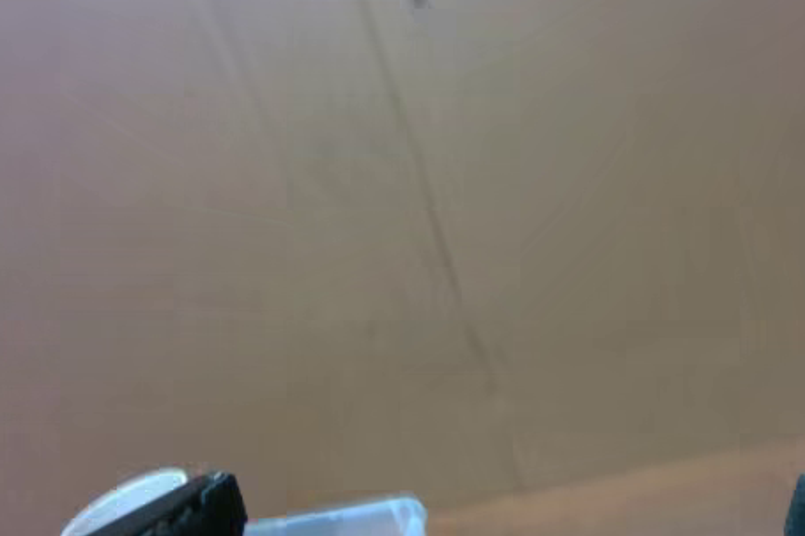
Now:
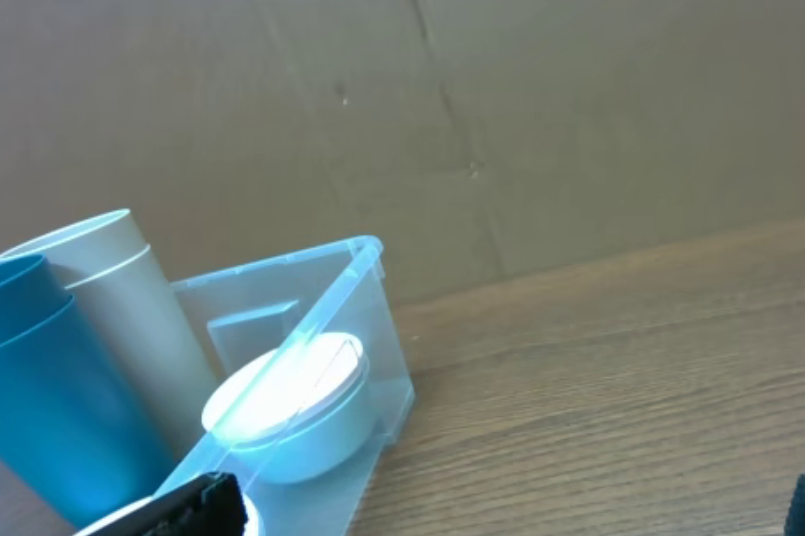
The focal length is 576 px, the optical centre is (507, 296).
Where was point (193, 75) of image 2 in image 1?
[238, 315]
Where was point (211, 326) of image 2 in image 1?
out of view
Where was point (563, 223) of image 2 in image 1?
[580, 442]
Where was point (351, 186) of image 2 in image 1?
[380, 410]
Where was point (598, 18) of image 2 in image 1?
[611, 275]
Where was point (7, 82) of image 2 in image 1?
[64, 319]
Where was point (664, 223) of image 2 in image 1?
[675, 442]
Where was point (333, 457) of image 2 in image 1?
out of view
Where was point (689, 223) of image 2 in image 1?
[698, 442]
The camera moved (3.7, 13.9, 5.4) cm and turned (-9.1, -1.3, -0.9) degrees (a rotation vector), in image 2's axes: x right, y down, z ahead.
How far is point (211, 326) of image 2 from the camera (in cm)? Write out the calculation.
In image 1: out of view, so can't triangulate
Depth ≈ 48.8 cm
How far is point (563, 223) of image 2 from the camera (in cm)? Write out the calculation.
In image 1: (580, 442)
Lens distortion: small
Corrected for the turn = (580, 442) rotated by (9.1, 1.3, 0.9) degrees = (590, 349)
Disparity in y = 349 - 223 = 126 px
Pixels from centre = 349 - 296 = 53 px
Depth = (focal length × move down - pixels from centre × move ahead) / disparity = (576 × 13.9 - 53 × 5.4) / 126 = (8006.4 - 286.2) / 126 = 7720.2 / 126 = 61.3 cm
